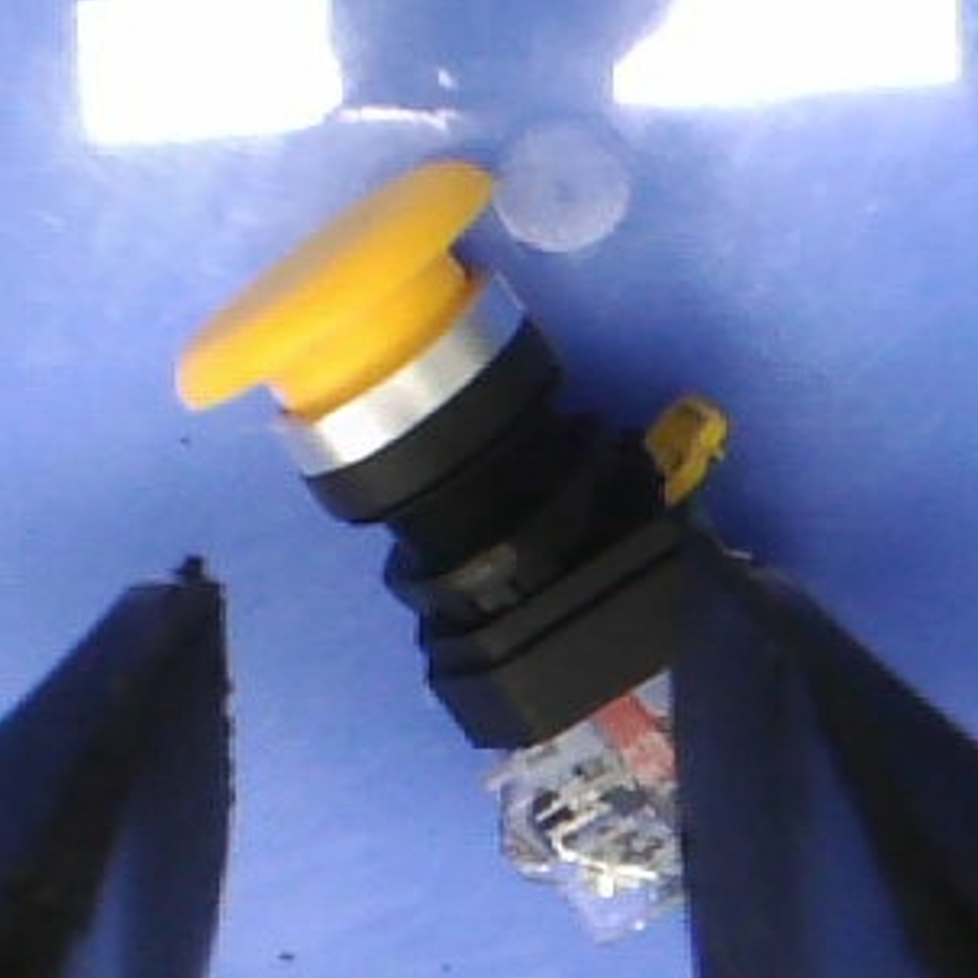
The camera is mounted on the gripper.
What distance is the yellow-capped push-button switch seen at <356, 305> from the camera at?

149 millimeters

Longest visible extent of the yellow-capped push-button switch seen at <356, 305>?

33 millimeters

